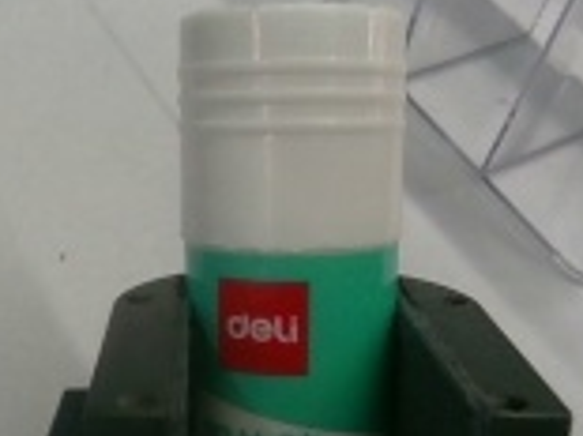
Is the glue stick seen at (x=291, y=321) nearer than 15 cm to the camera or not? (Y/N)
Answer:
Y
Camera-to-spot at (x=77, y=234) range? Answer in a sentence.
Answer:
I'd say 20.2 cm.
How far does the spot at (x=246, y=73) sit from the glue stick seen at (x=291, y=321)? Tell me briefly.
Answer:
Looks like 2.4 cm.
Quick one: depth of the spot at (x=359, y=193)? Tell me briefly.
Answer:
Close to 7.9 cm.
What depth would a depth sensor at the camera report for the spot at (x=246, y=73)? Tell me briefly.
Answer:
Somewhere near 7.7 cm.
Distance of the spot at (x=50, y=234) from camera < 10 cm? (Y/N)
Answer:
N
